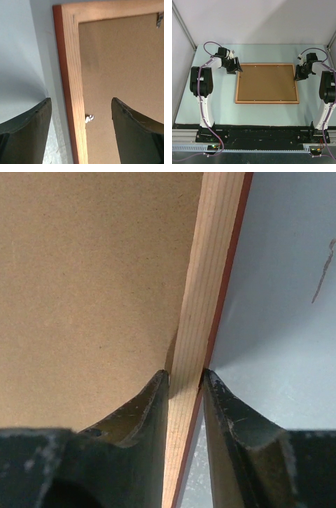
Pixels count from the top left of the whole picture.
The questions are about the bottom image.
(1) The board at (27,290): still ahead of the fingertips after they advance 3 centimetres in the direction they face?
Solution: yep
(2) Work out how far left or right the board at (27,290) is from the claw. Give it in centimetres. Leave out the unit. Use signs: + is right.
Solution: -8.8
